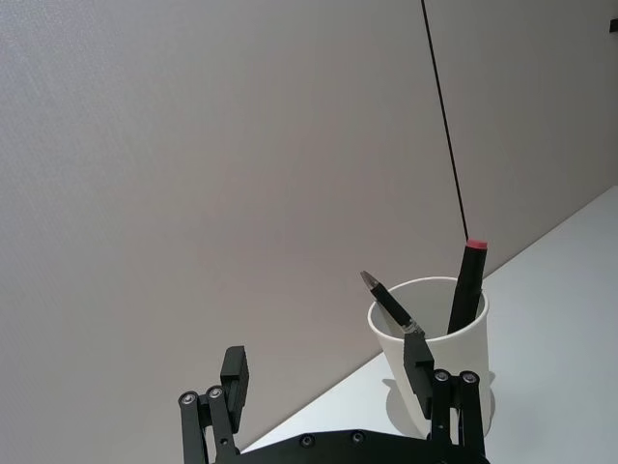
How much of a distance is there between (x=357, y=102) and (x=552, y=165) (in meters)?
0.355

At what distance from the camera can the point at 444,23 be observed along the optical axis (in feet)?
1.369

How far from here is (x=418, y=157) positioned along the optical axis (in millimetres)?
420

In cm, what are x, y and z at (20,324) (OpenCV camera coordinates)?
(-19.3, 6.5, 25.0)

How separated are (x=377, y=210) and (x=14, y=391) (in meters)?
0.329

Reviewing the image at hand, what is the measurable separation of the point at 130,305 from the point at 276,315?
0.409 ft

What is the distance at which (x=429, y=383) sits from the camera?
0.491ft

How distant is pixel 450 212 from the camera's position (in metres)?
0.454

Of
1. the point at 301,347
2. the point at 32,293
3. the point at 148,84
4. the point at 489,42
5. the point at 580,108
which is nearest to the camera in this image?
the point at 32,293

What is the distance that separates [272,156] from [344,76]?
0.107 meters

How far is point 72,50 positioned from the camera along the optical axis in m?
0.251

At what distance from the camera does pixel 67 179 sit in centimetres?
25.6

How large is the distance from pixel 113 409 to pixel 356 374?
227 millimetres

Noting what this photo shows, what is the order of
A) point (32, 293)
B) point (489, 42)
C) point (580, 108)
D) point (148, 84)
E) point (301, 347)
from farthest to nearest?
point (580, 108) → point (489, 42) → point (301, 347) → point (148, 84) → point (32, 293)

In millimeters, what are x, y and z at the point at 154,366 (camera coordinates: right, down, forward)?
(-123, 110, 297)

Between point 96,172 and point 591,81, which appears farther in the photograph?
point 591,81

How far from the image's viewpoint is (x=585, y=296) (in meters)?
0.412

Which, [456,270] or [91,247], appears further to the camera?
[456,270]

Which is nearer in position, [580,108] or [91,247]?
[91,247]

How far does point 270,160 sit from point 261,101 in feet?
0.166

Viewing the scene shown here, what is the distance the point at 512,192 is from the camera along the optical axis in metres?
0.511

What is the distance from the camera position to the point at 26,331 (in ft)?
0.827

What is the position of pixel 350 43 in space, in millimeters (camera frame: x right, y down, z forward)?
(37, -174, 361)
